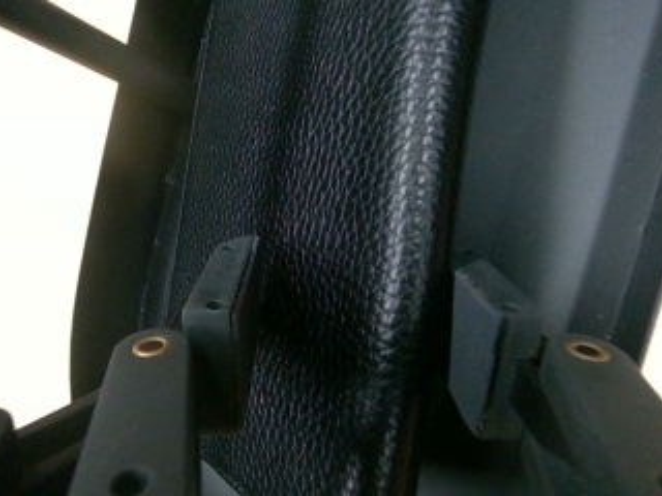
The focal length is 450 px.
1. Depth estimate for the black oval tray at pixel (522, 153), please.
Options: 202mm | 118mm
118mm
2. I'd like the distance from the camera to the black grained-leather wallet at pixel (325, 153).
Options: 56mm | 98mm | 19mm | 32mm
98mm
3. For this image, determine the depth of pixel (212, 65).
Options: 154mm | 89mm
154mm
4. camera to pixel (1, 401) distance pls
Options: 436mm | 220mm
220mm
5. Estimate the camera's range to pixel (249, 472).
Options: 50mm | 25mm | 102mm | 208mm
102mm
